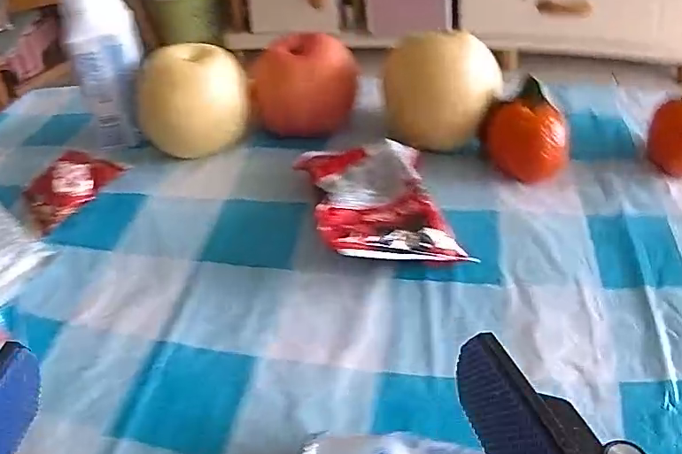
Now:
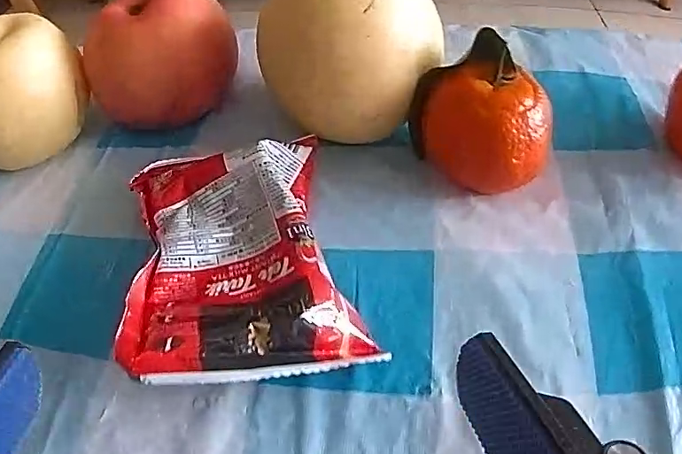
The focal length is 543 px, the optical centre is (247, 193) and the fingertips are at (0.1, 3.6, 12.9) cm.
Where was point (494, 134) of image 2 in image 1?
[533, 140]
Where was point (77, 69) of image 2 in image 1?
[248, 89]
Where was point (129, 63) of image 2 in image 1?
[290, 87]
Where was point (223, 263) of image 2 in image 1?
[373, 206]
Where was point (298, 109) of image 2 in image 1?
[407, 124]
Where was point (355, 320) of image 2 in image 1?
[453, 240]
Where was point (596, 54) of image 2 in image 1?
[604, 103]
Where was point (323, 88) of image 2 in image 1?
[425, 111]
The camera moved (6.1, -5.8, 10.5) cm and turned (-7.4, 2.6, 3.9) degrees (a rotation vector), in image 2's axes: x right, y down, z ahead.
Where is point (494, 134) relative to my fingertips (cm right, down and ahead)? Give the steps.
Match in image 1: (533, 140)
Lens distortion: too large to triangulate
Estimated depth: about 18.0 cm
Right of the camera: about 8.9 cm
Down from the camera: about -2.1 cm
Offset = (right, down, depth) - fingertips = (8.9, -2.1, 18.0) - (0.1, 3.6, 12.9) = (8.8, -5.7, 5.1) cm
Between the fingers? no
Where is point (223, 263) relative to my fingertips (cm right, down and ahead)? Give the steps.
Match in image 1: (373, 206)
Lens distortion: small
With the camera's turn undone = (373, 206) rotated by (7.4, -2.6, -3.9) degrees = (346, 128)
Parallax in y = 128 - 263 = -135 px
Pixels from centre = 128 - 193 = -65 px
Depth = (focal length * move down - pixels from centre * move ahead) / parallax = (543 * (-5.8) - (-65) * 10.5) / (-135) = (-3149.4 - (-682.5)) / (-135) = -2466.9 / (-135) = 18.3 cm
Right of the camera = (x - centre x) * depth / focal length = (223 - 247) * 18.3 / 543 = -0.8 cm
Down from the camera = (y - centre y) * depth / focal length = (263 - 193) * 18.3 / 543 = 2.4 cm
Offset = (right, down, depth) - fingertips = (-0.8, 2.4, 18.3) - (0.1, 3.6, 12.9) = (-0.9, -1.2, 5.4) cm
Between the fingers? no
